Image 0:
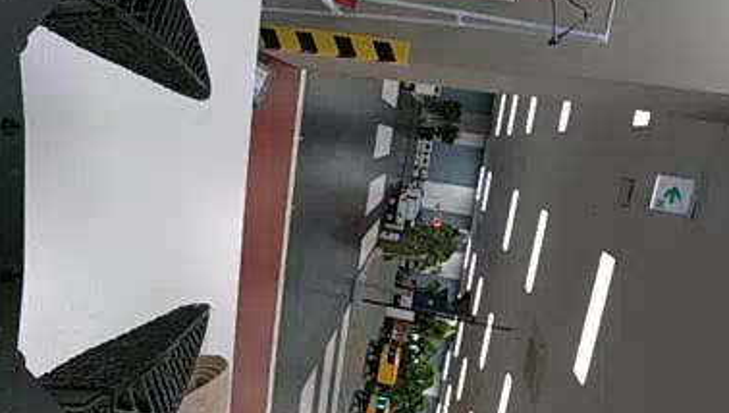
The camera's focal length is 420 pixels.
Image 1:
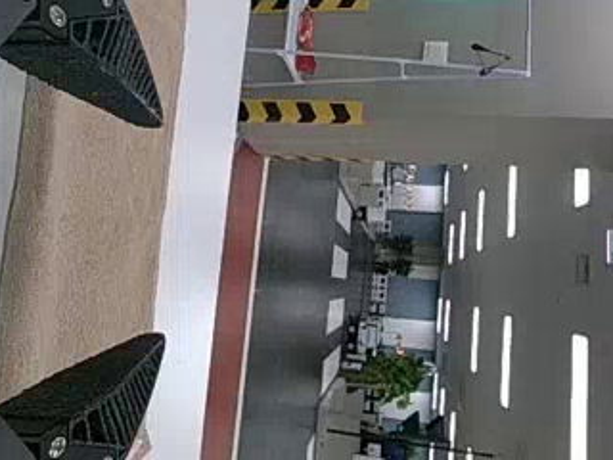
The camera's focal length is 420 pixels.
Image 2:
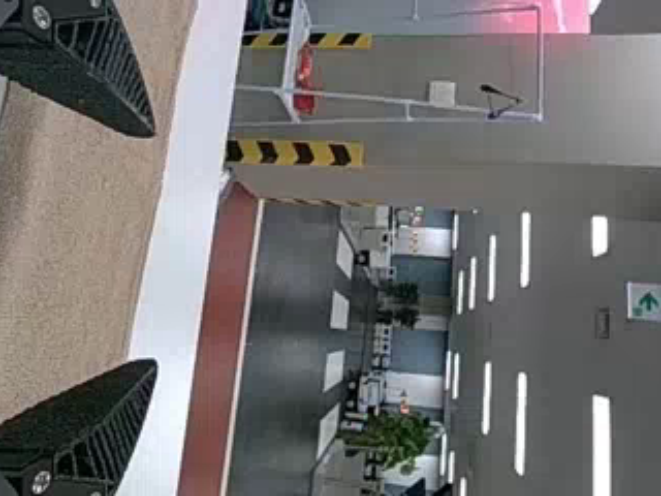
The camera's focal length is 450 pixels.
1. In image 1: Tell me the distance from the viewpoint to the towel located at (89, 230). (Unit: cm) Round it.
32 cm
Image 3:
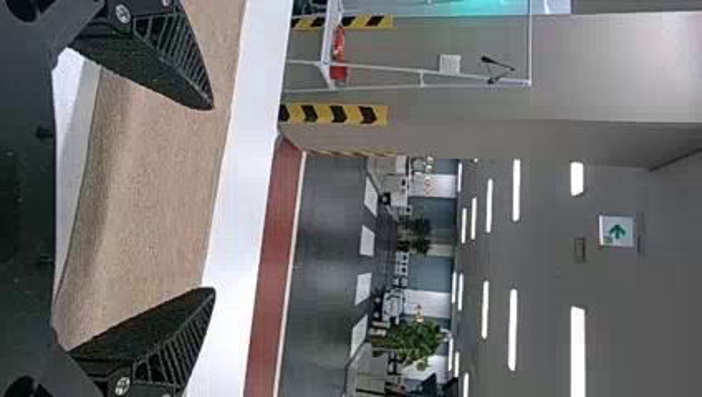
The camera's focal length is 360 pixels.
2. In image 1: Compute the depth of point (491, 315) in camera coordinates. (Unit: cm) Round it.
685 cm
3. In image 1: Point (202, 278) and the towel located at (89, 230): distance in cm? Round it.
22 cm
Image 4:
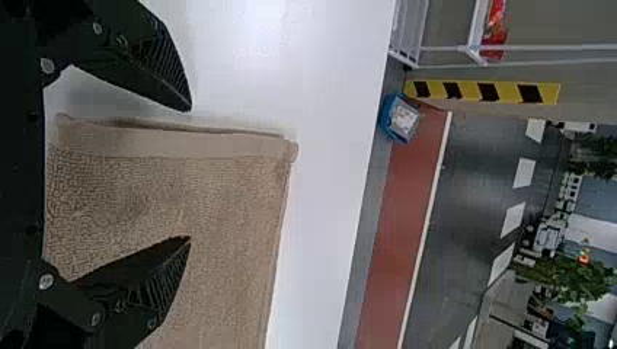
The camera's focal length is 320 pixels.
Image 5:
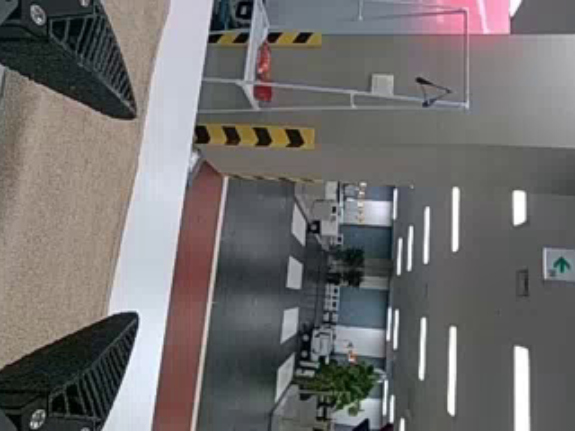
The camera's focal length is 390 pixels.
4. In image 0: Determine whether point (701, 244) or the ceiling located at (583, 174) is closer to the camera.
point (701, 244)
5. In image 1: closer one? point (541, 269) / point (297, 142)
point (297, 142)
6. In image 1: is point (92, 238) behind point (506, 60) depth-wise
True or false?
false
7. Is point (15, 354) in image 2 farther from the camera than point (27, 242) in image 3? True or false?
true
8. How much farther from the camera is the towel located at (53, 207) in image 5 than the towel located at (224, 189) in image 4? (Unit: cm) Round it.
8 cm
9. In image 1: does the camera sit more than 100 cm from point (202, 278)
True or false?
false
